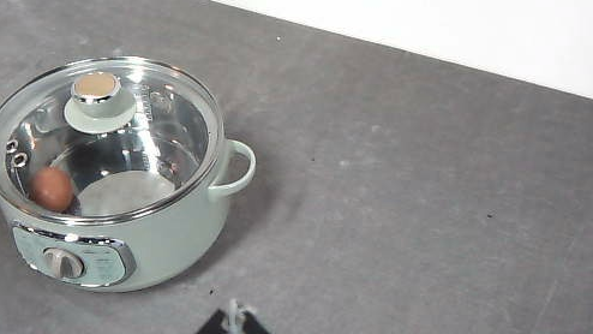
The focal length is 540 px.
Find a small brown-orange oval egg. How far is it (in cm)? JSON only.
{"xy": [54, 188], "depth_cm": 57.2}
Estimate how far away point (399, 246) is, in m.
0.618
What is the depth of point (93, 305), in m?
0.572
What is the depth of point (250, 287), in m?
0.587
